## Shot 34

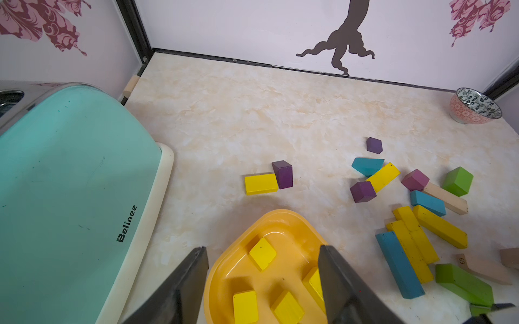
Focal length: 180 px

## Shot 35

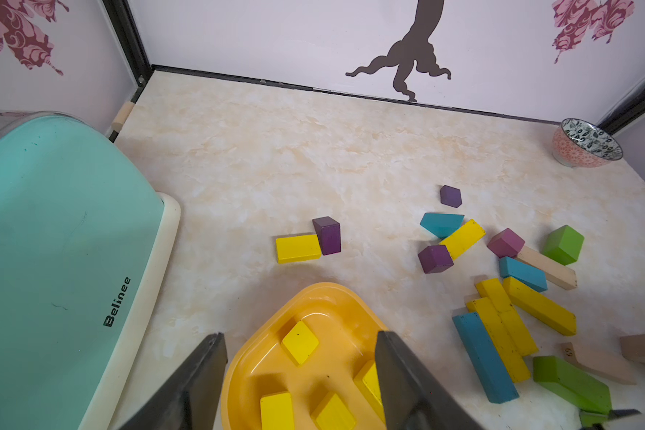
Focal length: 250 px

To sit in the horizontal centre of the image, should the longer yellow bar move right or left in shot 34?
left
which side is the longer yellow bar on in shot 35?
right
